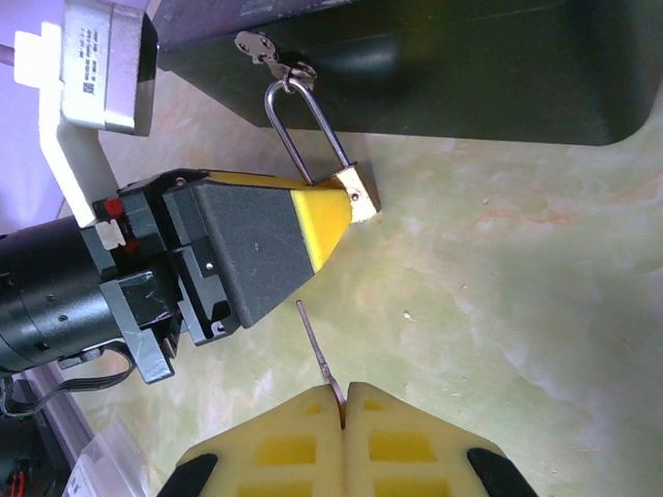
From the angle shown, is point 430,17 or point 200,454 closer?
point 200,454

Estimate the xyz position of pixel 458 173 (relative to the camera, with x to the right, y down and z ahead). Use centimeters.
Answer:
(5.3, -3.3, 17.3)

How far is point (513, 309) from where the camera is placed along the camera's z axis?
14.2 cm

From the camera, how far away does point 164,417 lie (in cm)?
25.9

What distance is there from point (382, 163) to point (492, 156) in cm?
5.6

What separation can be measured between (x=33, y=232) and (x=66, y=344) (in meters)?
0.05

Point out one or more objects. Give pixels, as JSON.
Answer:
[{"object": "thin dark-grey metal key", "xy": [317, 351]}]

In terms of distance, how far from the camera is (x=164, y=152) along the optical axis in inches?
15.34

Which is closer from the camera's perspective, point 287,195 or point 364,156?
point 287,195

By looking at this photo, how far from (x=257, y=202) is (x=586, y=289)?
117 millimetres

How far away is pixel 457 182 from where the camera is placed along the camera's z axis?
172 mm

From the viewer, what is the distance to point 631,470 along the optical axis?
0.11m

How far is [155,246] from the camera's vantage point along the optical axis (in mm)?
142

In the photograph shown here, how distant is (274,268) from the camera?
15.9cm

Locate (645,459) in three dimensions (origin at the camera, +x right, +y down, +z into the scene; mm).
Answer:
(85, 57, 109)

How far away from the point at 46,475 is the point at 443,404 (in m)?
0.35

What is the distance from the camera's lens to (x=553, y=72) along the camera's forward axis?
0.370 ft

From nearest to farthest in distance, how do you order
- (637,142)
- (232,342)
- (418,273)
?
(637,142)
(418,273)
(232,342)
